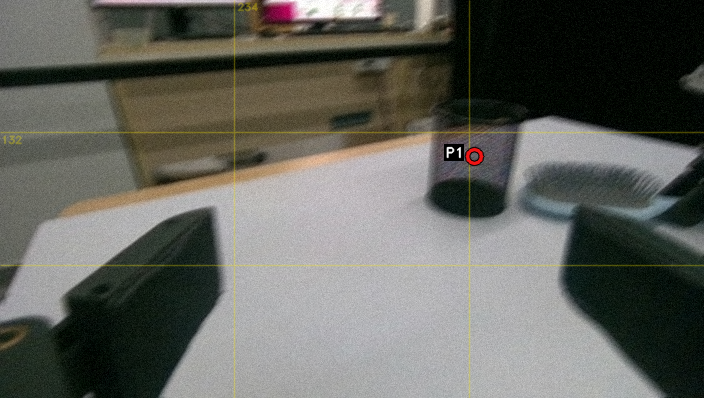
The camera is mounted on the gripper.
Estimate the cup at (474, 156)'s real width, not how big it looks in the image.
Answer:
75mm
